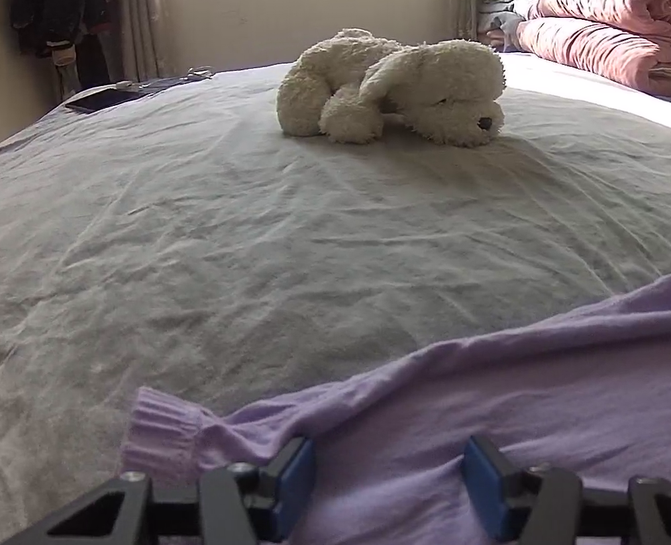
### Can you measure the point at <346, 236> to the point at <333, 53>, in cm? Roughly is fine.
37 centimetres

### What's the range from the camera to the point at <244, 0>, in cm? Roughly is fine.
223 centimetres

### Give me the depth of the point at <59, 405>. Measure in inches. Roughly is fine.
8 inches

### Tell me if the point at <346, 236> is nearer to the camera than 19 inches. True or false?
true

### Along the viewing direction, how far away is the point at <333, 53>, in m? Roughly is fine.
0.58 metres

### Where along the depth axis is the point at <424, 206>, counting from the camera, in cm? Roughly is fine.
35 centimetres

